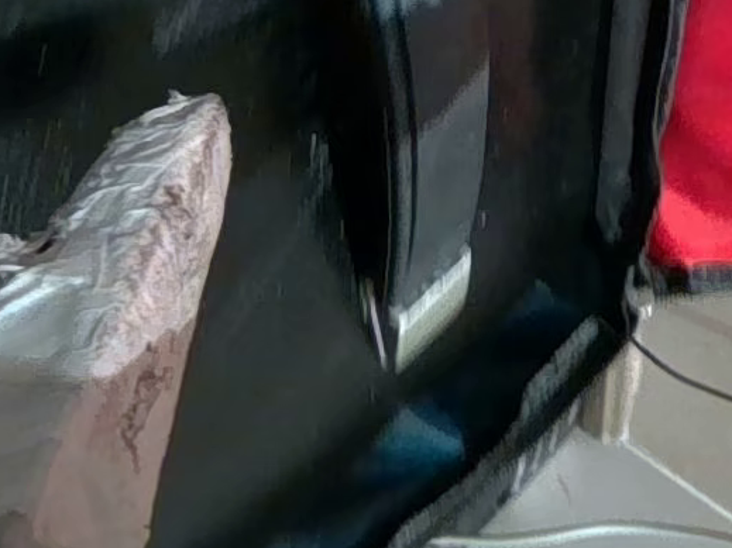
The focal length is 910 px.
Input: The point at (450, 358) is how far from the camera? Round it.
Output: 0.28 m
Input: How far does the camera sit from the point at (55, 24)? Round it.
Output: 0.13 m
Input: Kindly provide the distance between the point at (450, 358) and the point at (708, 128). Round it.
Output: 0.11 m
Input: How far off is the point at (546, 188) from whoever took this picture? Round it.
Output: 0.26 m
Input: i need the depth for the point at (374, 534)
Round it.
Output: 0.26 m
Input: Is the gap between the camera and the point at (466, 345) smaller than 0.13 m? True or false?
Output: false
Input: What depth does the camera see the point at (655, 181) at? Round it.
Output: 0.26 m
Input: Please report the distance between the lens and the point at (708, 128). Round it.
Output: 0.26 m
